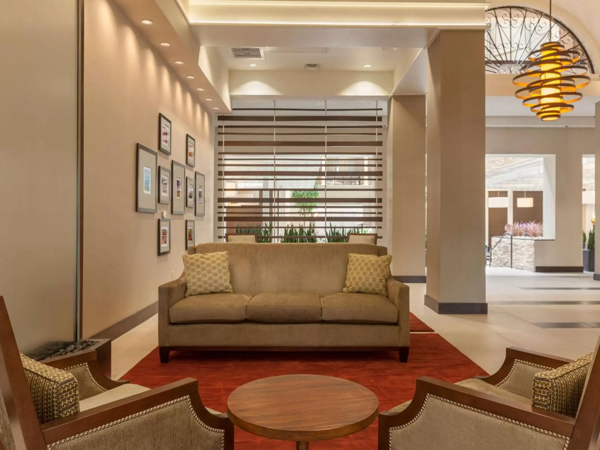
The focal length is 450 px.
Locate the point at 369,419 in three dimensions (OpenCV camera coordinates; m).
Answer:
(0.23, 0.65, 1.50)

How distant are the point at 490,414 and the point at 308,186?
305 inches

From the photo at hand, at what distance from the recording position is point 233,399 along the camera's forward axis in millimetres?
1658

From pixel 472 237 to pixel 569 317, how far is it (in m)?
1.42

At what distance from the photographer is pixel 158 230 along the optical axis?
550 centimetres

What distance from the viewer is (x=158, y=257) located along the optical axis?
18.1 feet

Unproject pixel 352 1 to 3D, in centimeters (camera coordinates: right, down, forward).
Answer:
(63, -265, 532)

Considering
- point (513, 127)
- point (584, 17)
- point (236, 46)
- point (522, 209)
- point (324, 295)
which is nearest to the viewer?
point (324, 295)

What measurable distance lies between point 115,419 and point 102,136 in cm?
318

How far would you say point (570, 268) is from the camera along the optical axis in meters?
9.75

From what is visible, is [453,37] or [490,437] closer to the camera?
[490,437]

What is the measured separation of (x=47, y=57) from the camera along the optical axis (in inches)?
115

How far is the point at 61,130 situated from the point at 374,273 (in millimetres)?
2600

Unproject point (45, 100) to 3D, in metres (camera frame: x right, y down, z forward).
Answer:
(-1.61, -0.79, 2.88)

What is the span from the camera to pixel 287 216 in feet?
29.1

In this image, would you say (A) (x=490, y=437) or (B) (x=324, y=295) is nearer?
(A) (x=490, y=437)

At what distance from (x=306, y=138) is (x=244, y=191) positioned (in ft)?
5.39

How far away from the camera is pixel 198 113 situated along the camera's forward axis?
7.61 metres

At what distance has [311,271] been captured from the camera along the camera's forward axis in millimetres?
4073

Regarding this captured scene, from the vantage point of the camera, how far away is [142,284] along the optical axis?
497cm

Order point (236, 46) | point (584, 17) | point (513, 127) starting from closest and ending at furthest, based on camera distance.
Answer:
point (236, 46) < point (584, 17) < point (513, 127)

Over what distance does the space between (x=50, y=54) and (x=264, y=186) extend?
240 inches

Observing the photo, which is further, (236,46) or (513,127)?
(513,127)
